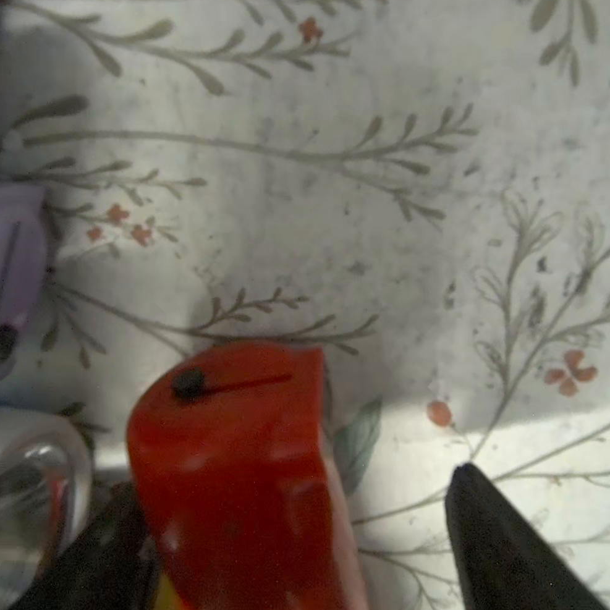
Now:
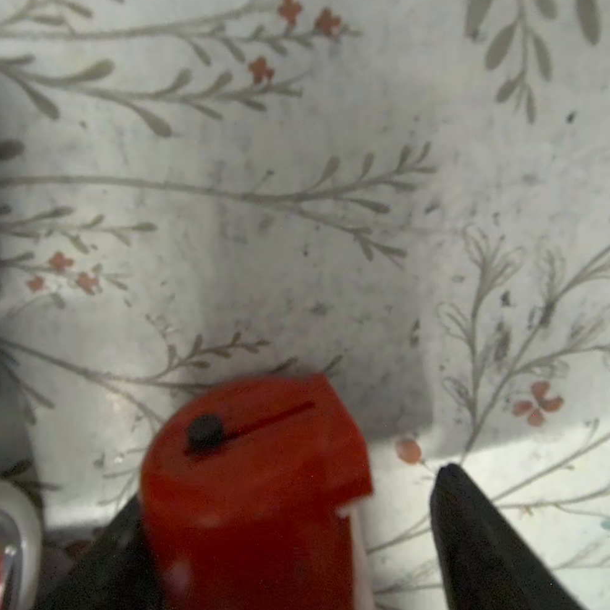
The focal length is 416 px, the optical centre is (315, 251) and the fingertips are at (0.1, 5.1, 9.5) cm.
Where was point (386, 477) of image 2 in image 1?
[416, 438]
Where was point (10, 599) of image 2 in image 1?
[64, 527]
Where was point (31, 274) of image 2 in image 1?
[90, 224]
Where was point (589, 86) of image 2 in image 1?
out of view
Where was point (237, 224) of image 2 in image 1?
[282, 181]
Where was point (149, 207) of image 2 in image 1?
[200, 163]
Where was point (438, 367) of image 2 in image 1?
[471, 330]
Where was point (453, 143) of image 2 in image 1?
[495, 105]
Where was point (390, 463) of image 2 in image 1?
[421, 424]
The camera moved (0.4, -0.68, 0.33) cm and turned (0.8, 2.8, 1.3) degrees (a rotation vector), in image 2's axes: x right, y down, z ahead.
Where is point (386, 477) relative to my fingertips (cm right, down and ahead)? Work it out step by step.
In image 1: (416, 438)
Lens distortion: small
Corrected for the turn = (416, 438) rotated by (-0.8, -2.8, -1.3) degrees = (400, 441)
Disparity in y = 441 − 477 = -36 px
Pixels from centre = 441 − 251 = 190 px
Depth = (focal length × move down − pixels from centre × move ahead) / disparity = (416 × (-0.68) − 190 × 0.33) / (-36) = (-282.88 − 62.7) / (-36) = -345.58 / (-36) = 9.6 cm
Right of the camera ≈ 1.7 cm
Down from the camera ≈ 4.9 cm
From the fingertips = (right, down, depth) − fingertips = (1.7, 4.9, 9.6) − (0.1, 5.1, 9.5) = (1.6, -0.2, 0.1) cm
If I closed now, would that point be between the fingertips? yes
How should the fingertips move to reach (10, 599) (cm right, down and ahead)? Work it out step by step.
In image 1: (64, 527)
Lens distortion: small, but non-square pixels can throw off triangulation
Depth ≈ 8.7 cm
Right of the camera ≈ -6.4 cm
Down from the camera ≈ 6.8 cm
From the fingertips = (right, down, depth) − fingertips = (-6.4, 6.8, 8.7) − (0.1, 5.1, 9.5) = (-6.5, 1.7, -0.8) cm
If I closed now, would that point be between the fingertips? no
